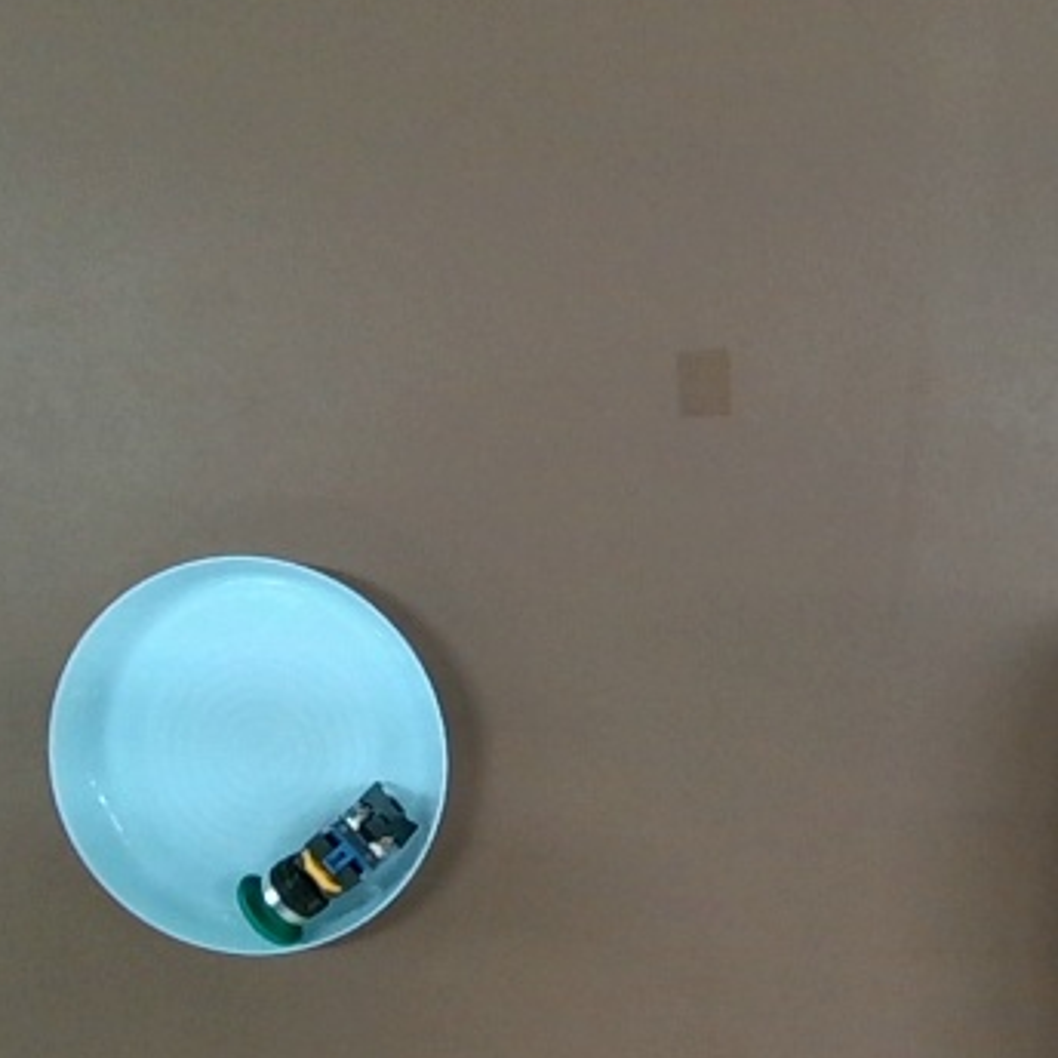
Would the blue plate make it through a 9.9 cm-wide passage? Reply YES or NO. NO.
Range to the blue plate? 55.8 cm.
